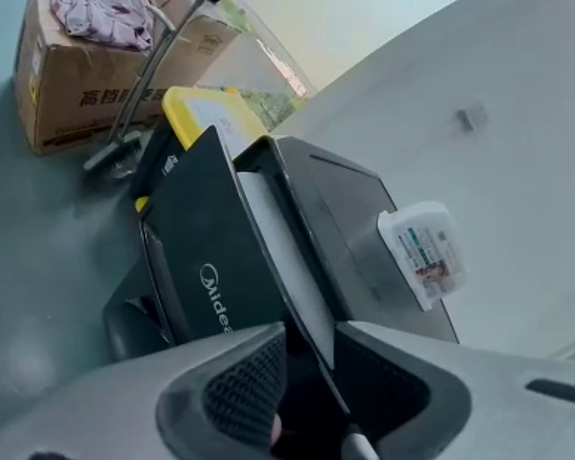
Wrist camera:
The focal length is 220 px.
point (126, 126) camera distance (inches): 24.0
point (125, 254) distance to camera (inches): 29.2
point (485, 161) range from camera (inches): 24.2
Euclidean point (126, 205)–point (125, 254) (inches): 8.0
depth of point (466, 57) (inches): 18.7
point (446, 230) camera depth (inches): 10.0
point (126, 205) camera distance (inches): 31.7
